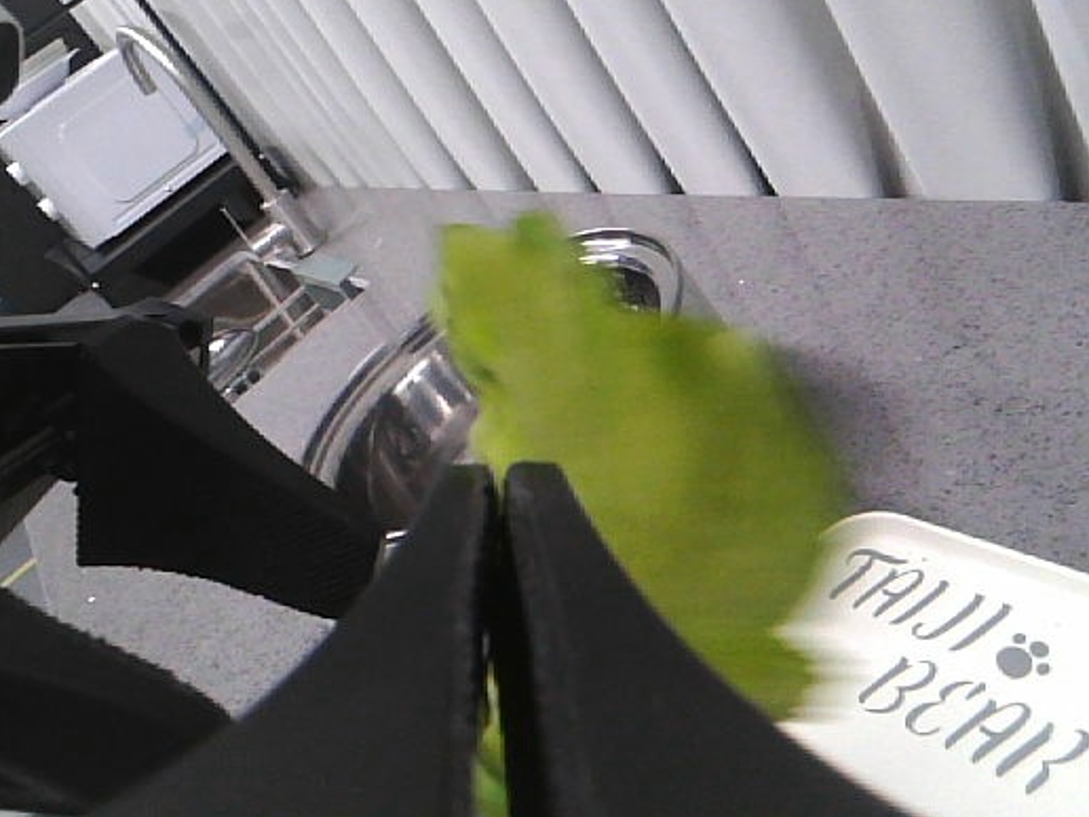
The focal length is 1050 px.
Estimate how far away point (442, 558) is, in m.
0.093
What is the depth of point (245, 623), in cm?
75.4
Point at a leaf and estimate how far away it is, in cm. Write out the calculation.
Location: (680, 433)
Opposite edges: (441, 243), (811, 571)
Size in pixels = sqrt((811 - 441)^2 + (571 - 243)^2) = 494 px
Physical size ≈ 7.9 cm
Distance = focal length * physical size / size in pixels = 1050 * 7.9 / 494 = 16.8 cm
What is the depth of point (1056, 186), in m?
0.639
